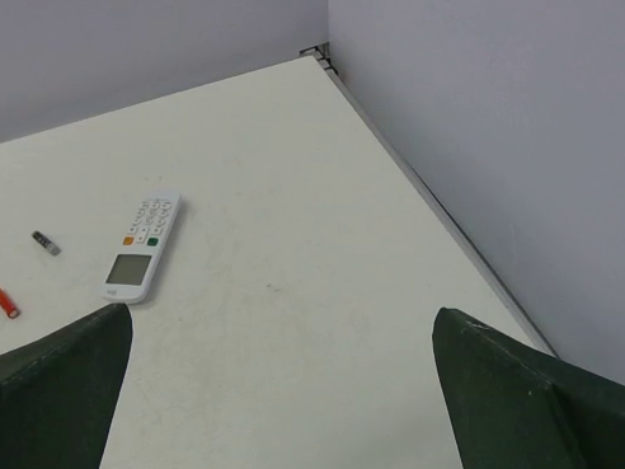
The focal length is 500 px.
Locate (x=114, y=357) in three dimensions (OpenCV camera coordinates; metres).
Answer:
(-0.053, 0.033, 0.131)

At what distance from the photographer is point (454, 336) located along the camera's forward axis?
0.131 meters

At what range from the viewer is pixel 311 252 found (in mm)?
496

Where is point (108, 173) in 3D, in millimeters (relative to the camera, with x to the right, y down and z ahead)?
(-246, -73, 594)

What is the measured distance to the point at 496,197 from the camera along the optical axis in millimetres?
466

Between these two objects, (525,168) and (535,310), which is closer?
(525,168)

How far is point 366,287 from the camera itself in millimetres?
464

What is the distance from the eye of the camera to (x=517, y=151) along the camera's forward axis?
418mm

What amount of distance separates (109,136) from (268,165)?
0.225 meters

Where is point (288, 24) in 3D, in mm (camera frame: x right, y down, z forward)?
(-35, -307, 741)

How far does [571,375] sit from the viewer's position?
92 mm

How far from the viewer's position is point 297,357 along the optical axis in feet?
1.377

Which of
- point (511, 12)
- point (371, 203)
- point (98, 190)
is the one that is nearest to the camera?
point (511, 12)

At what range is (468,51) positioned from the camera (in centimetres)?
44.3

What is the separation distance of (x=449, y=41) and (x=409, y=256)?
200mm

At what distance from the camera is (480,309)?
44.1 centimetres

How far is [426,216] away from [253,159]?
0.697 ft

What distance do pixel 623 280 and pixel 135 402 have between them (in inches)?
14.90

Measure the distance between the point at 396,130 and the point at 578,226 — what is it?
29.6 centimetres

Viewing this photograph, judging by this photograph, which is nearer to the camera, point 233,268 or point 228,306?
point 228,306

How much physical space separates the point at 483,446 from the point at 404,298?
0.347m

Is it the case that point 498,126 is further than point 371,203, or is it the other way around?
point 371,203

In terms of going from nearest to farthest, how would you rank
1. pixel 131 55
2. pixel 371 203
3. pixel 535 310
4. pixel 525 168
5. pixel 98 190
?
1. pixel 525 168
2. pixel 535 310
3. pixel 371 203
4. pixel 98 190
5. pixel 131 55
